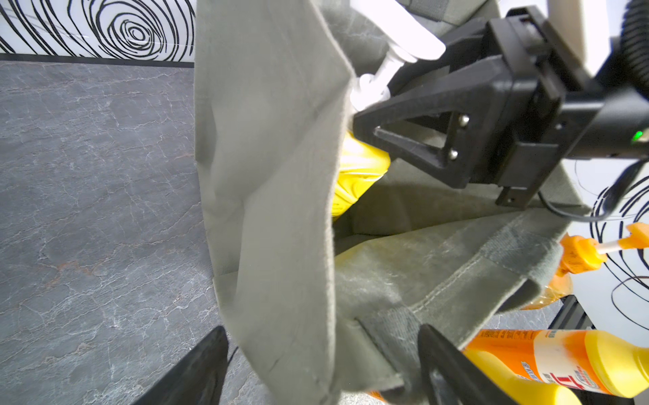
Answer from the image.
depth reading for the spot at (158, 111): 35.4 cm
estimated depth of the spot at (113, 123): 32.1 cm
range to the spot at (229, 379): 26.0 cm
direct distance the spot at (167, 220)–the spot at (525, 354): 47.1 cm
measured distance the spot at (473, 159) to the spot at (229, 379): 31.4 cm
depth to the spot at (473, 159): 12.5 cm
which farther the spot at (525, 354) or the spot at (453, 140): The spot at (525, 354)
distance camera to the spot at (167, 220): 29.9 cm
